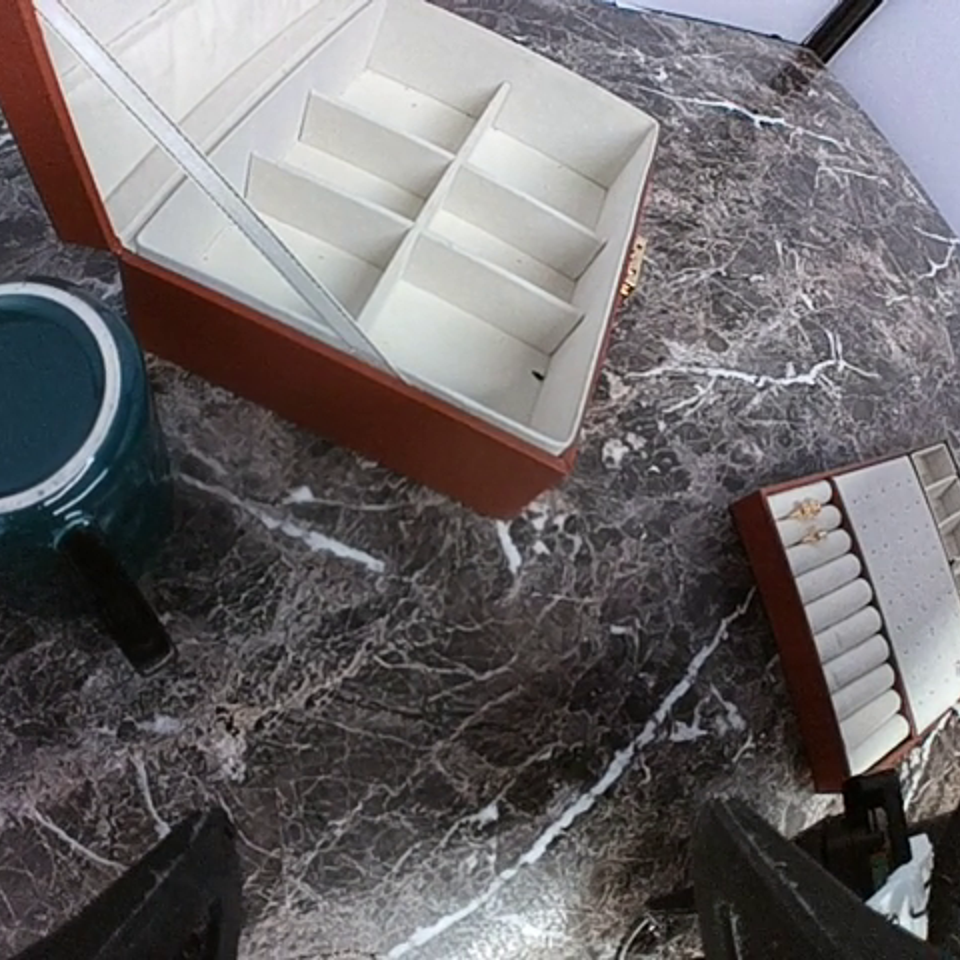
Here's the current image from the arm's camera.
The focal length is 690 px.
Q1. depth of the cup near (x=1, y=401)
Answer in centimetres. Answer in JSON.
A1. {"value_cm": 15.2}

Q2. Which way and how far, horizontally and vertically, to line the fingers up with the cup near (x=1, y=401) (centimetres)? Answer in JSON. Positive means right and down.
A2. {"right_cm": -12.1, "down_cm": -4.5}

